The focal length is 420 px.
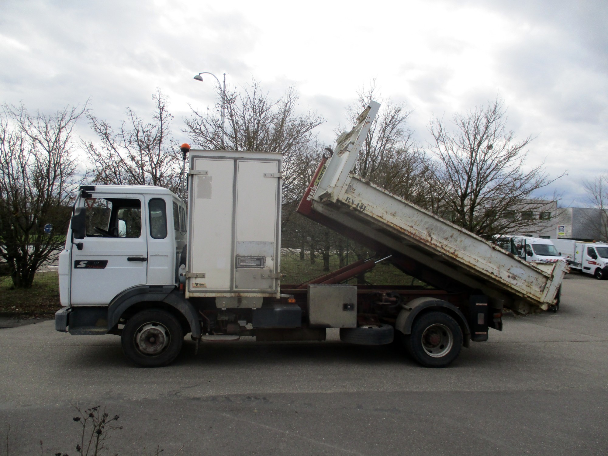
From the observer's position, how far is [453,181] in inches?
520

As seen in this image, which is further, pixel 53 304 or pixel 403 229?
pixel 53 304

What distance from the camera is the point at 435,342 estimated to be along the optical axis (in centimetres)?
627

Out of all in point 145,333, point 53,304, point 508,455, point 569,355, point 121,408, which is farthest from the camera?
point 53,304

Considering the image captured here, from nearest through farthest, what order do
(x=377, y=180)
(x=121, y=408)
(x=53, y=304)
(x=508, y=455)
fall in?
(x=508, y=455)
(x=121, y=408)
(x=53, y=304)
(x=377, y=180)

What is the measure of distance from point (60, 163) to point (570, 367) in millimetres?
12373

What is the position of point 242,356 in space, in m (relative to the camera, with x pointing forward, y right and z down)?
(6.53, -0.96, 2.01)

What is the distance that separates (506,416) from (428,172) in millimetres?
9714

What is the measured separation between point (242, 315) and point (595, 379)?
4.99m

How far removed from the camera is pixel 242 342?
7.47 m

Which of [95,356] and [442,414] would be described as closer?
[442,414]

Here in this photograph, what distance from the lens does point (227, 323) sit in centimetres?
598

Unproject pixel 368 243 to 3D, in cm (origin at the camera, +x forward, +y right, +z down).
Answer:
(696, 108, 26)

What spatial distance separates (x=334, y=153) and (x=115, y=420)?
4516mm

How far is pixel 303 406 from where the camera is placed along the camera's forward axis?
14.9 ft

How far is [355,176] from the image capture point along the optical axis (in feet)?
19.0

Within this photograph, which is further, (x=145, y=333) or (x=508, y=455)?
(x=145, y=333)

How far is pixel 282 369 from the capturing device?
19.4 ft

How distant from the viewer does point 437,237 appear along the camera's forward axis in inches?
235

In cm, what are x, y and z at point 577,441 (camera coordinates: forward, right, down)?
(391, 256, 199)

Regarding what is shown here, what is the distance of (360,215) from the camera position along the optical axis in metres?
5.85

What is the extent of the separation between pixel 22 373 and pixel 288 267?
637 cm

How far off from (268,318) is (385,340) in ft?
5.80
